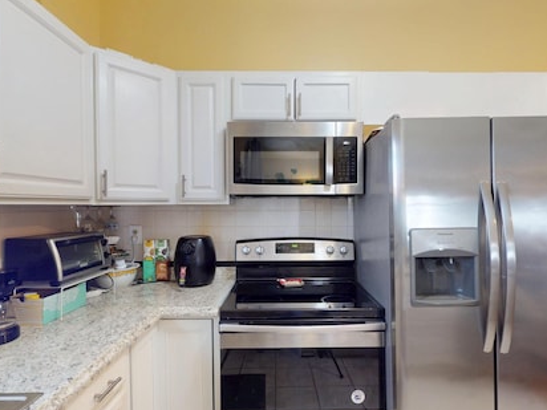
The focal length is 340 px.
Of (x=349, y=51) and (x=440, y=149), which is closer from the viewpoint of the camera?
(x=440, y=149)

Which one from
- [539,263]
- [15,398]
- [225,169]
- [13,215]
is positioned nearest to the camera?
[15,398]

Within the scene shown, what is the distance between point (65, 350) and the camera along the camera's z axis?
3.47ft

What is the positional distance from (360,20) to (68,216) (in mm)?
2149

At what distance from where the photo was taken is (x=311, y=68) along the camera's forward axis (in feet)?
7.11

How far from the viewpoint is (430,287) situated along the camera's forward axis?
137cm

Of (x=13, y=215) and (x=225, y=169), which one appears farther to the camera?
(x=225, y=169)

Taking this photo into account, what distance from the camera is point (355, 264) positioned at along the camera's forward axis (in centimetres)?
205

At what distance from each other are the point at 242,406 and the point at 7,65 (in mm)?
1555

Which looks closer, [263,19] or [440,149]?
[440,149]

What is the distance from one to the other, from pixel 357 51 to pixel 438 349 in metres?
1.78

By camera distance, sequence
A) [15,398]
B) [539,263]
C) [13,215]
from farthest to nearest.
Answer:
1. [13,215]
2. [539,263]
3. [15,398]

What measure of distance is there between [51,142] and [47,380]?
803mm

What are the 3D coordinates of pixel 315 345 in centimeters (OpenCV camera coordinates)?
(19, 62, 148)

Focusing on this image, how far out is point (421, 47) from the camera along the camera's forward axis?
7.07ft

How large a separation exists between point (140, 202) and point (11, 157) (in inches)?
28.3

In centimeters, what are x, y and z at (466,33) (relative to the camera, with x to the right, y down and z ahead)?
(124, -110, 215)

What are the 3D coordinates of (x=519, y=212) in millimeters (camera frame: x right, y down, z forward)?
(954, 31, 1278)

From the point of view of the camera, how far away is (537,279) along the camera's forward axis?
1.27m

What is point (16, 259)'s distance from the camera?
4.65ft

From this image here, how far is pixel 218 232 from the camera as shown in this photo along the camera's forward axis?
2162 mm

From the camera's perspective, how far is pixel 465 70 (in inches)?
84.4

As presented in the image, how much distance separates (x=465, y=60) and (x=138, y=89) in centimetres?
199
